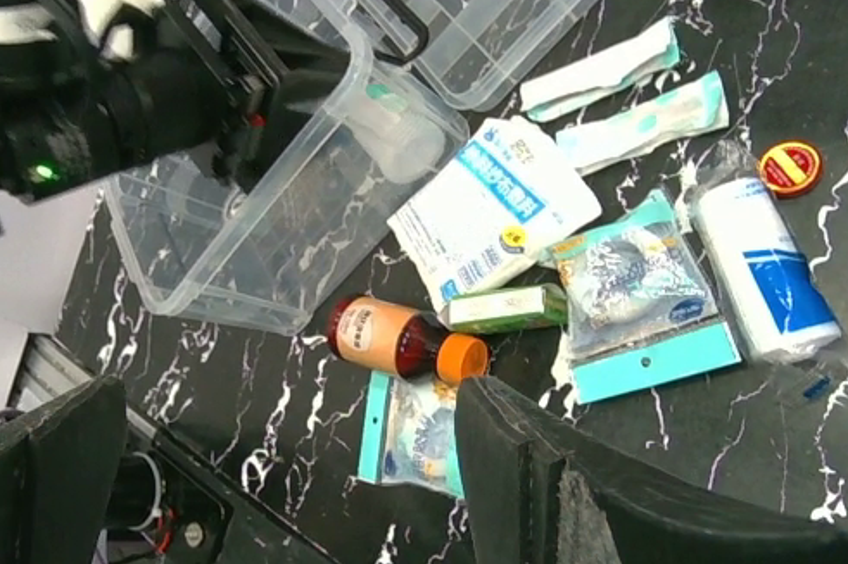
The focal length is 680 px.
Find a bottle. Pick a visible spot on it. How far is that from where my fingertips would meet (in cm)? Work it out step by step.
Where the fingertips would meet: at (288, 388), depth ≈ 14.9 cm
Bottle: at (399, 340), depth ≈ 39.7 cm
Forward = object depth − fingertip depth = 39.7 − 14.9 = 24.8 cm
Right of the fingertips ≈ 5.1 cm
Down from the fingertips ≈ 0.0 cm
Straight-line distance = √(forward² + right² + down²) = √(24.8² + 5.1² + 0.0²) = 25.3 cm
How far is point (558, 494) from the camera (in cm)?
8.9
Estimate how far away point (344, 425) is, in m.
0.469
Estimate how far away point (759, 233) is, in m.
0.296
